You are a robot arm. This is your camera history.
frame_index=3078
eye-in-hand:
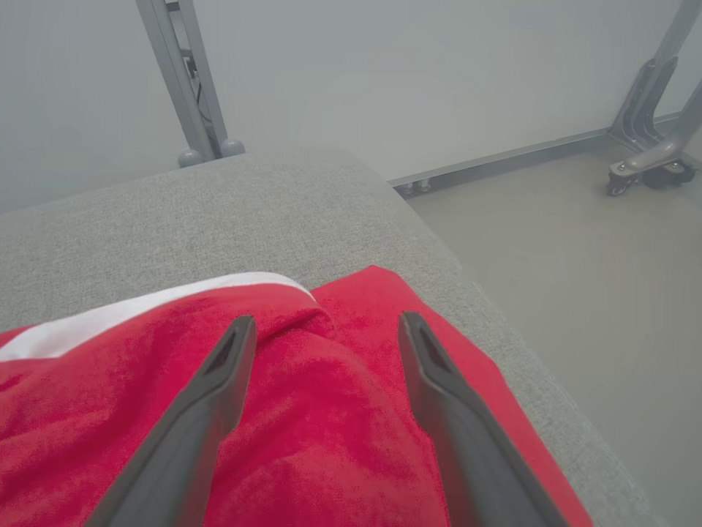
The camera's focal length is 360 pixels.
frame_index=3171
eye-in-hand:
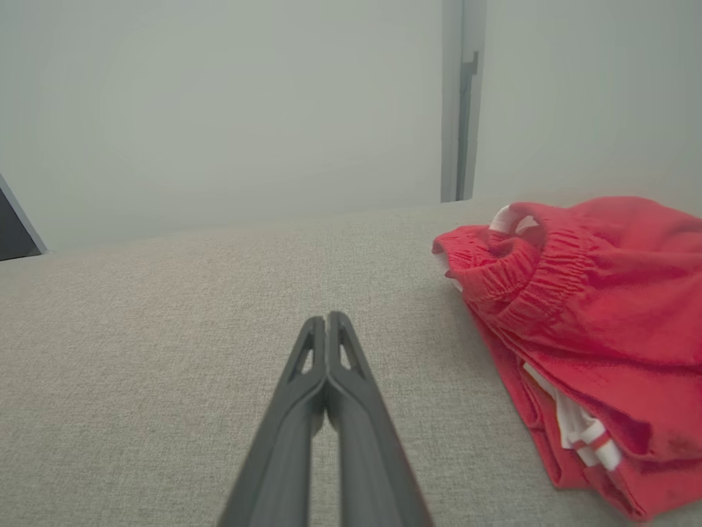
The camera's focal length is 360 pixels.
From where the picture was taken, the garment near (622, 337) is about 17.2 centimeters away.
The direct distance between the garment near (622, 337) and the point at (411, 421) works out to 10.6 centimeters.
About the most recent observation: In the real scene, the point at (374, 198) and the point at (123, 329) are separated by 54.0 centimeters, point to point.
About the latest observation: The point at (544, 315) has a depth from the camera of 17.6 centimeters.
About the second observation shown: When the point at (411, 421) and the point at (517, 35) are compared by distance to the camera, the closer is the point at (411, 421).
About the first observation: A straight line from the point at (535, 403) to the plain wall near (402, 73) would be 57.9 centimeters long.
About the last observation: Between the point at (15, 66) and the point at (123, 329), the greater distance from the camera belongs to the point at (15, 66).
